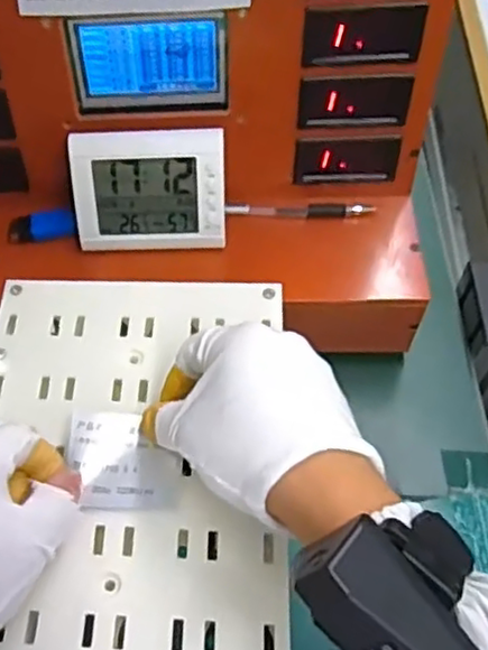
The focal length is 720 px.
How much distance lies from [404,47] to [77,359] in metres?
0.302

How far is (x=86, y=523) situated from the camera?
14.33 inches

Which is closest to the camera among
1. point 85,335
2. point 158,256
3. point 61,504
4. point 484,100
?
point 61,504

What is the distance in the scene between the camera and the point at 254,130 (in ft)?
1.755

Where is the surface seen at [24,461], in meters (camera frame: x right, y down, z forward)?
(-0.107, 0.066, 0.343)

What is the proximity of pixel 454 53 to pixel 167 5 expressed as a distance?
1.341 feet

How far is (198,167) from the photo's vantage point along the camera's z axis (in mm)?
512

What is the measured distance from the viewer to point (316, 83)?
51.2 centimetres

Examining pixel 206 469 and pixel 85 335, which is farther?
pixel 85 335

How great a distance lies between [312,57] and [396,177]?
0.126 meters

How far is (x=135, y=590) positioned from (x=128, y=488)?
0.051m

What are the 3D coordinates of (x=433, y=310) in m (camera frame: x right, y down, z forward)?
(0.158, -0.012, 0.628)

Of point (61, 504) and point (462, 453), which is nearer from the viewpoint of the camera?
point (61, 504)

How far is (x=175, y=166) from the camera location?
51.5 cm

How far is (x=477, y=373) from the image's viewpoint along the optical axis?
621 millimetres

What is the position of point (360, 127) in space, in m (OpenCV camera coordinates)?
(0.085, -0.146, 0.540)

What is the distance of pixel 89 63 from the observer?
49.8 cm

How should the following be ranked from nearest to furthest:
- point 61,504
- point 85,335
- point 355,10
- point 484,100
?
point 61,504 → point 85,335 → point 355,10 → point 484,100

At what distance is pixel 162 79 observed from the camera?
0.511m

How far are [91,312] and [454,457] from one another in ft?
0.993

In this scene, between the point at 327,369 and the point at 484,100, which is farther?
the point at 484,100

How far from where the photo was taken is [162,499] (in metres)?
0.373

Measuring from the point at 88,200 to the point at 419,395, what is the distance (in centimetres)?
30.3
